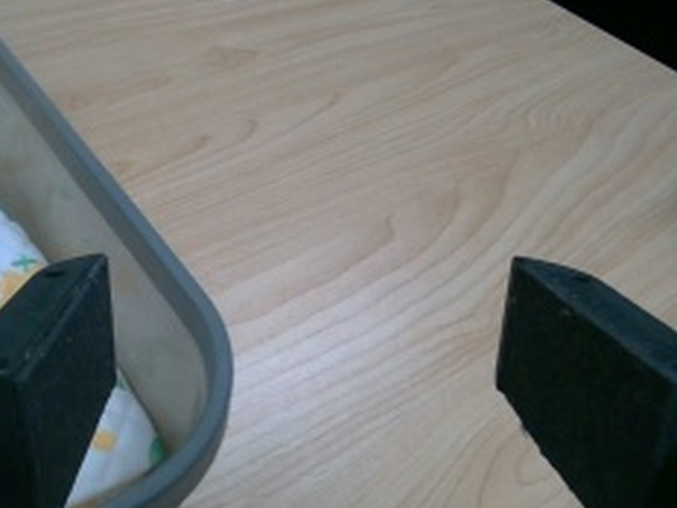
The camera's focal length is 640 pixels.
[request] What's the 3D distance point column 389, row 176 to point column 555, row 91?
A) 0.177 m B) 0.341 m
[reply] A)
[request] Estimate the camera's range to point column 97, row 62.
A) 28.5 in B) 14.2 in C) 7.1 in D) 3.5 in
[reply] B)
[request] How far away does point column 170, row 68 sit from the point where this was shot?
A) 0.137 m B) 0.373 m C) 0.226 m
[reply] B)
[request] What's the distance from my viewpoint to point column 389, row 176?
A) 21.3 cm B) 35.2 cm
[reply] B)
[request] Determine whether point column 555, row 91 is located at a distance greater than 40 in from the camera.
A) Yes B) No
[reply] B)
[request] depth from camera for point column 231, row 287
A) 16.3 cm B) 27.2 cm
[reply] B)
